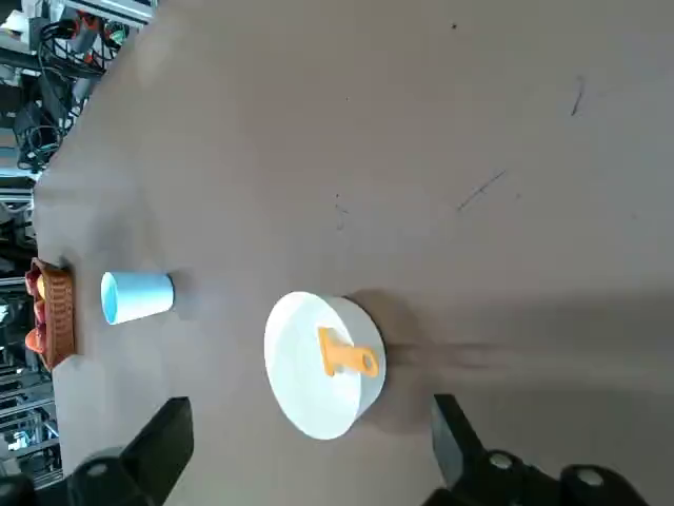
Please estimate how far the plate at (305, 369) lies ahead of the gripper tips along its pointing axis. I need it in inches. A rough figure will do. 8
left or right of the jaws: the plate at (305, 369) left
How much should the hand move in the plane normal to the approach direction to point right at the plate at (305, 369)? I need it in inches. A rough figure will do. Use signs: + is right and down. [-1, 3]
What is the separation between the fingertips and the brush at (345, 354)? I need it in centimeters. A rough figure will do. 15
